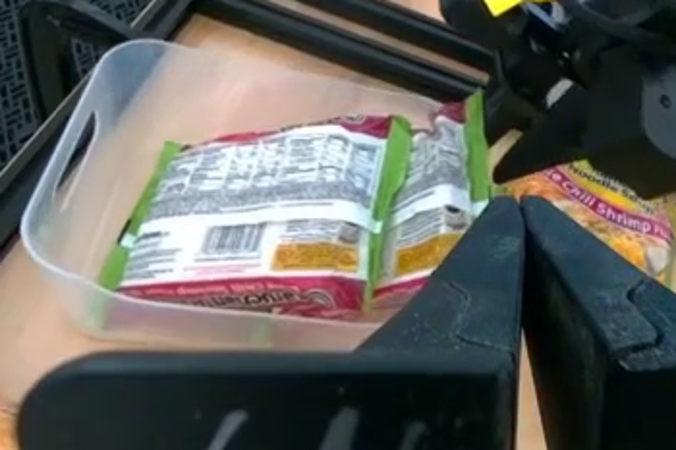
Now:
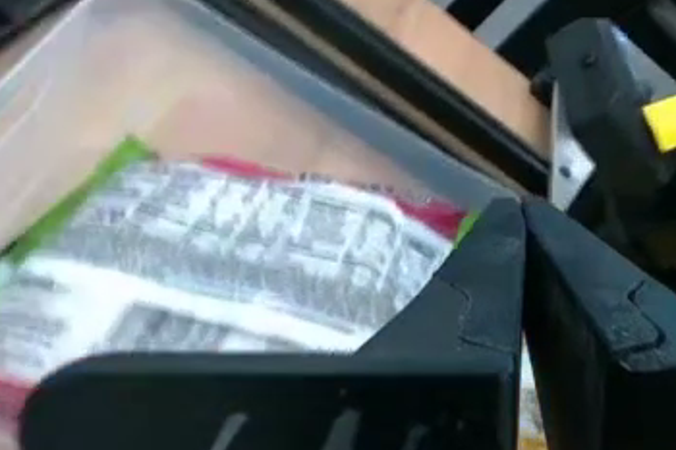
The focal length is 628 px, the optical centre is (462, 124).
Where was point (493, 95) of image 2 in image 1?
hidden
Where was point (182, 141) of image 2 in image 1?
[259, 112]
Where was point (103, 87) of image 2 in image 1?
[203, 90]
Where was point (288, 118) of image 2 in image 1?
[329, 81]
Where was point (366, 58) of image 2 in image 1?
[380, 25]
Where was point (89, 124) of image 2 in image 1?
[200, 113]
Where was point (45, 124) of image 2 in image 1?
[175, 119]
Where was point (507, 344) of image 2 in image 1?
on the gripper
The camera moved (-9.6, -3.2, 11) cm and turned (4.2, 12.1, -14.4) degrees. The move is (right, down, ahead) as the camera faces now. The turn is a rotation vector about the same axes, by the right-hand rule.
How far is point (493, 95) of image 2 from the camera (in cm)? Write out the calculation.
In image 1: hidden, so can't triangulate
Depth by eye ≈ 48.5 cm
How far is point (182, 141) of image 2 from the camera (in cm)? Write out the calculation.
In image 1: (259, 112)
Lens distortion: small
Corrected for the turn = (259, 112) rotated by (-4.2, -12.1, 14.4) degrees = (106, 86)
Parallax in x = 106 − 182 = -76 px
Pixels from centre = 106 − 462 = -356 px
Depth = (focal length × move right − pixels from centre × move ahead) / parallax = (628 × (-9.6) − (-356) × 11) / (-76) = (-6028.8 − (-3916)) / (-76) = -2112.8 / (-76) = 27.8 cm
